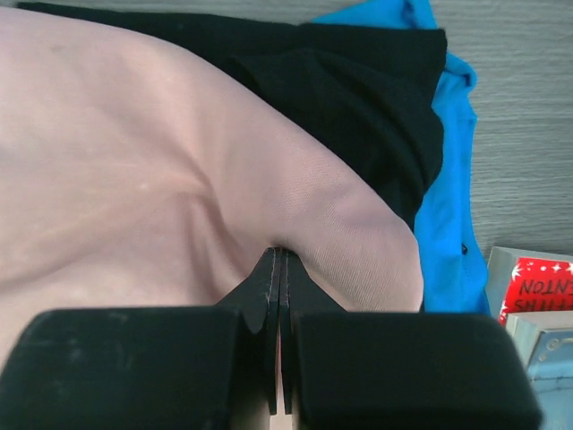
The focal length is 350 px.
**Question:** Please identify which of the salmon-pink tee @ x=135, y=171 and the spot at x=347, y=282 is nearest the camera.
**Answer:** The spot at x=347, y=282.

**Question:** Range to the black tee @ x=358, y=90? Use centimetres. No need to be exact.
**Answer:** Approx. 16 cm.

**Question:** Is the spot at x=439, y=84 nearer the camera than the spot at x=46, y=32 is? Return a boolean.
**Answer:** False

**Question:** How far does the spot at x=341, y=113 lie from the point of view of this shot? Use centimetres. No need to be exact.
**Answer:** Approx. 16 cm.

